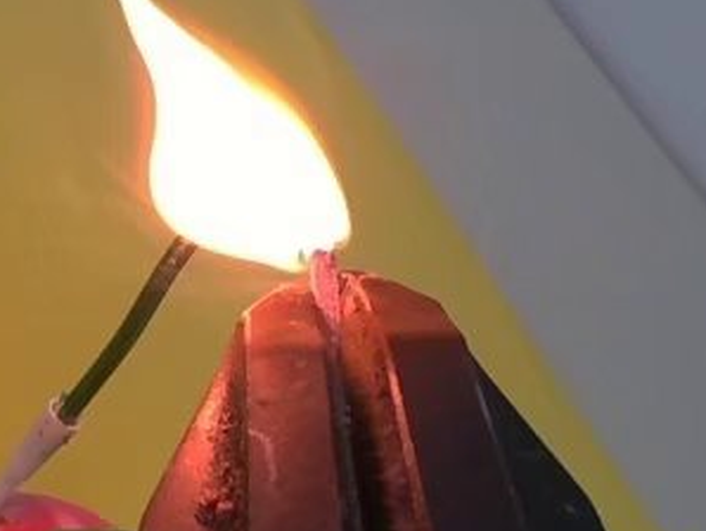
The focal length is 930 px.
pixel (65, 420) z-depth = 14.3 centimeters.
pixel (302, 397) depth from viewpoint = 7.5 centimeters.
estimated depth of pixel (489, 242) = 44.7 centimeters.
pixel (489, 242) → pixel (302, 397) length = 37.9 centimeters.
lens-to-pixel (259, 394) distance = 7.5 centimeters.
